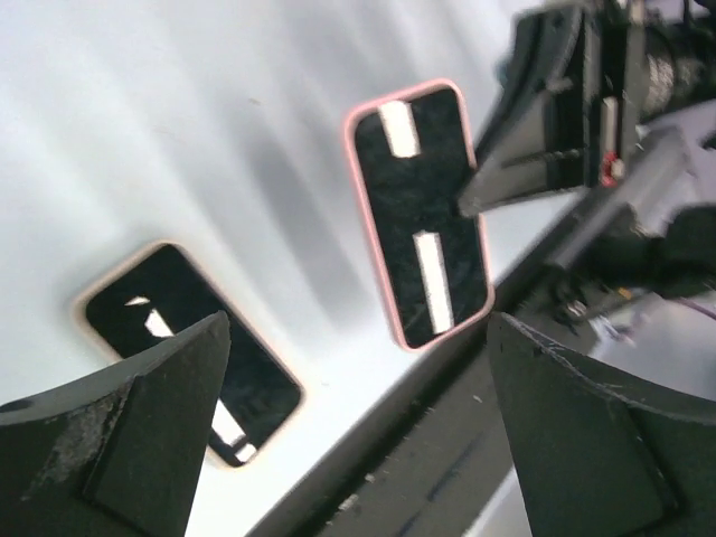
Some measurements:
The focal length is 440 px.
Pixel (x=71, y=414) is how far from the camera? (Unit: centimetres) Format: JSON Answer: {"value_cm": 7}
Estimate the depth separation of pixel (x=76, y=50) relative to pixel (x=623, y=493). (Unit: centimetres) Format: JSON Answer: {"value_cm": 19}
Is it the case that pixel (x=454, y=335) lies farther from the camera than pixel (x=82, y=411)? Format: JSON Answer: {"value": true}
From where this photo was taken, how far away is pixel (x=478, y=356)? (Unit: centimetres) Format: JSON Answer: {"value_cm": 42}
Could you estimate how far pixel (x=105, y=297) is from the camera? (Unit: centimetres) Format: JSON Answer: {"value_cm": 25}
